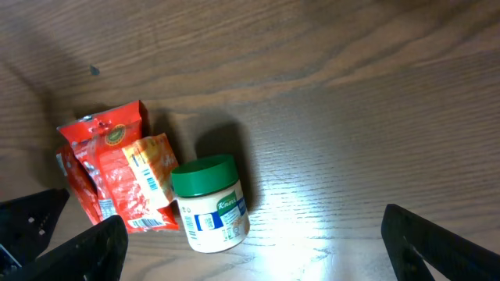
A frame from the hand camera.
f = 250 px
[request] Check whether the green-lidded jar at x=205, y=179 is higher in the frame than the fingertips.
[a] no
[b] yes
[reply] b
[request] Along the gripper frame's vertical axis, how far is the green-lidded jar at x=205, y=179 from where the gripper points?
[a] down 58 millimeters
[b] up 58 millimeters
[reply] a
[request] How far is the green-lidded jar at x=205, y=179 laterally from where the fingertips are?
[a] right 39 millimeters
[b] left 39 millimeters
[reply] b
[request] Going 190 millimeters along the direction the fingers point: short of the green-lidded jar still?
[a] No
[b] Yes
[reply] a
